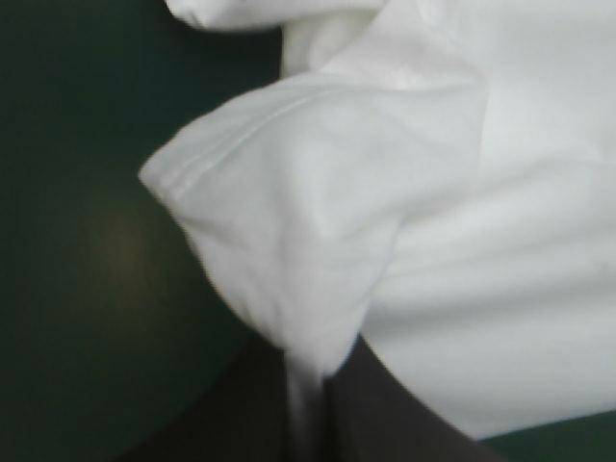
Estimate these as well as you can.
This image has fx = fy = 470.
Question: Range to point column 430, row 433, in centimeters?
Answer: Approx. 6.5cm

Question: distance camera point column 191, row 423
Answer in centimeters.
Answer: Approx. 6.8cm

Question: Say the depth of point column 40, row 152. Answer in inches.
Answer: Approx. 8.5in

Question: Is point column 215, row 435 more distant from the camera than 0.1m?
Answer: No

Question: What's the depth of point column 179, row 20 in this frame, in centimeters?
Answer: Approx. 21.0cm

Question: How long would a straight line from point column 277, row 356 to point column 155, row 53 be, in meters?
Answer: Approx. 0.168m

